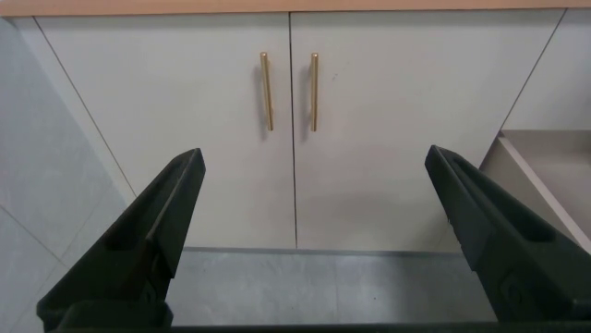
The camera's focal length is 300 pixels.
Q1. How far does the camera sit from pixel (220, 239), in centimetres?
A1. 83.4

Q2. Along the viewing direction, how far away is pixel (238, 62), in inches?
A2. 19.3

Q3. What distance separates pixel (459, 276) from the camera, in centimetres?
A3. 90.7

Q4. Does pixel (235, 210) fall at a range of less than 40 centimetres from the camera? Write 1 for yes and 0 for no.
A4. 0

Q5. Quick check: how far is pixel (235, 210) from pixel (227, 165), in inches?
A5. 5.9

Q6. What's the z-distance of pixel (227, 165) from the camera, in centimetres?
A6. 64.7

